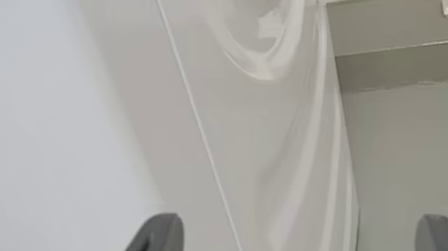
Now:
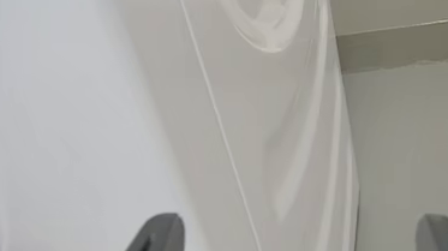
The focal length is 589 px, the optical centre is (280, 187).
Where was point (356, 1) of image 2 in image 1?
[355, 21]
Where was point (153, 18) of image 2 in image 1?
[136, 54]
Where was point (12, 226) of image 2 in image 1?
out of view
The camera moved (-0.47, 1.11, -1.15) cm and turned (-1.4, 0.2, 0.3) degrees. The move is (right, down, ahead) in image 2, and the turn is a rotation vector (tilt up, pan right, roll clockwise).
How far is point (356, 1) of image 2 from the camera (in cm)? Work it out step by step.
Same point in image 1: (355, 21)
Lens distortion: small
Without the rotation = (355, 21) rotated by (1.4, -0.2, -0.3) degrees = (353, 5)
Disparity in y = 5 − 1 = 4 px, too small to triangulate
Estimated depth ≈ 119.2 cm
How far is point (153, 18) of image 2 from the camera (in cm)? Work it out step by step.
Same point in image 1: (136, 54)
Lens distortion: small
Without the rotation = (136, 54) rotated by (1.4, -0.2, -0.3) degrees = (132, 39)
Disparity in x = 132 − 153 = -21 px
Pixels from centre = 132 − 280 = -148 px
Depth = (focal length × move right − pixels from centre × move ahead) ÷ disparity = (589 × (-0.47) − (-148) × (-1.15)) ÷ (-21) = (-276.83 − 170.2) ÷ (-21) = -447.03 ÷ (-21) = 21.3 cm
